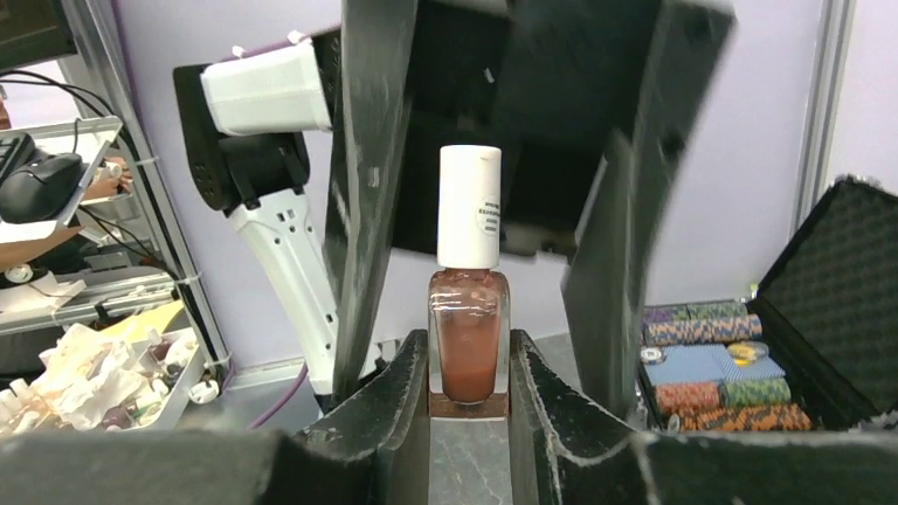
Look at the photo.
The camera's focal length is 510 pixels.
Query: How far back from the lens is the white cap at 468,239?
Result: roughly 0.127 metres
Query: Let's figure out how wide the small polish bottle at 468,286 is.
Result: roughly 0.017 metres
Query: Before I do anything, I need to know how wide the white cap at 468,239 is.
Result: roughly 0.015 metres
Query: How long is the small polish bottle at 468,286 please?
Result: roughly 0.063 metres
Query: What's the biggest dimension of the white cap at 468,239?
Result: roughly 0.030 metres
